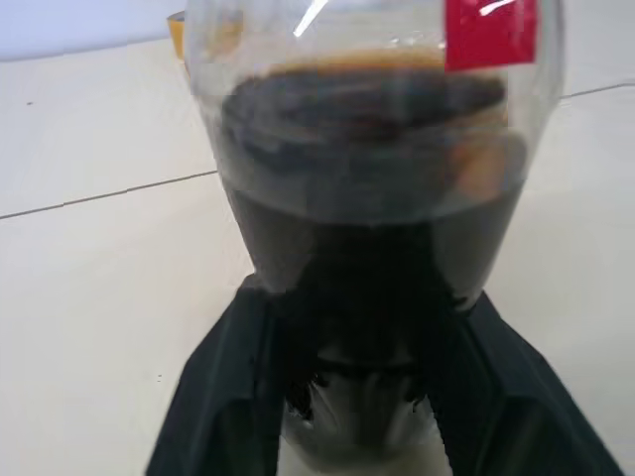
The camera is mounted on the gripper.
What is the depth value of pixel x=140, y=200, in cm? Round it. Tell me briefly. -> Measured from the camera, pixel x=140, y=200 is 21 cm away.
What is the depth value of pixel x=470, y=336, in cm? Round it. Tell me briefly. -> Measured from the camera, pixel x=470, y=336 is 7 cm away.
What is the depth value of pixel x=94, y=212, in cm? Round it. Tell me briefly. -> Measured from the camera, pixel x=94, y=212 is 21 cm away.
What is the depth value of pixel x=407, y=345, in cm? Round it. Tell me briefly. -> Measured from the camera, pixel x=407, y=345 is 7 cm away.
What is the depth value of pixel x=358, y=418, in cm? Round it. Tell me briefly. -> Measured from the camera, pixel x=358, y=418 is 8 cm away.
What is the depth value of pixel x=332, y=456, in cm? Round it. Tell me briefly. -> Measured from the camera, pixel x=332, y=456 is 9 cm away.
